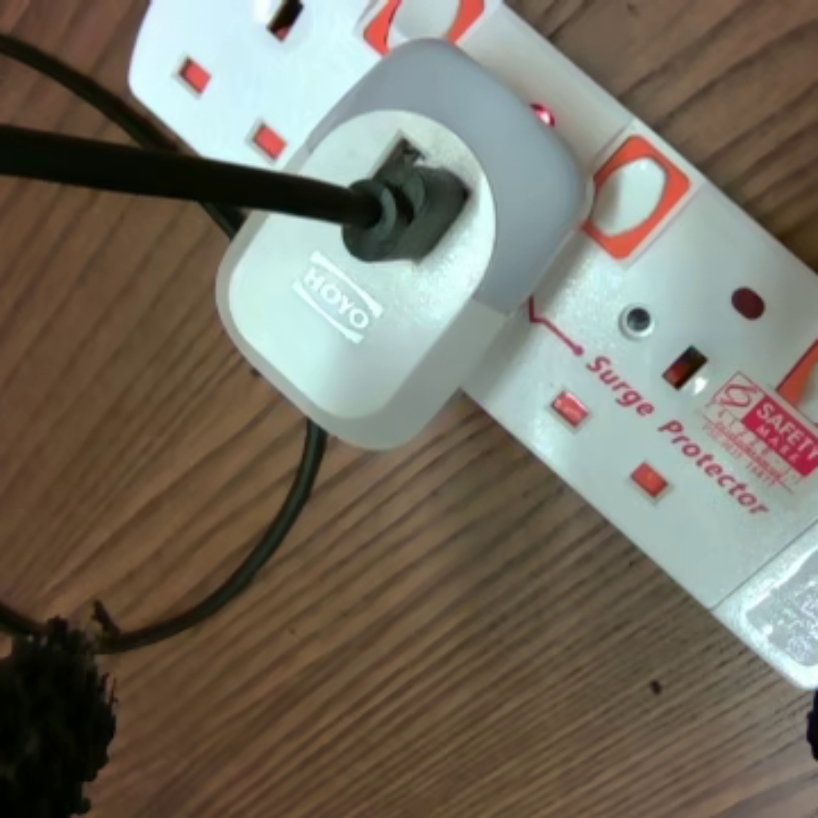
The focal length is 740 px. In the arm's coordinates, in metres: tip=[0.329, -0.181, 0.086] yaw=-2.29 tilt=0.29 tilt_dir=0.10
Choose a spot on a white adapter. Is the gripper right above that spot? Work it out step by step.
White adapter: pixel (364, 337)
Going straight down, the gripper lands at: (560, 460)
Error right in the image: about -0.027 m
Error up in the image: about 0.037 m
Image right, in the arm's axes = (cos(yaw), sin(yaw)) = (cos(-2.29), sin(-2.29)) = (-0.659, -0.752)
Image up, in the arm's axes = (-sin(yaw), cos(yaw)) = (0.752, -0.659)
Move = error right * image right + error up * image up = -0.027 * (-0.659, -0.752) + 0.037 * (0.752, -0.659) = (0.046, -0.004) m
Target = tip + move = (0.329, -0.181) + (0.046, -0.004) = (0.375, -0.185) m
Length of the move = sqrt(0.046^2 + (-0.004)^2) = 0.046 m
Lined up (within 0.02 m)? 0.046 >= 0.02, so no
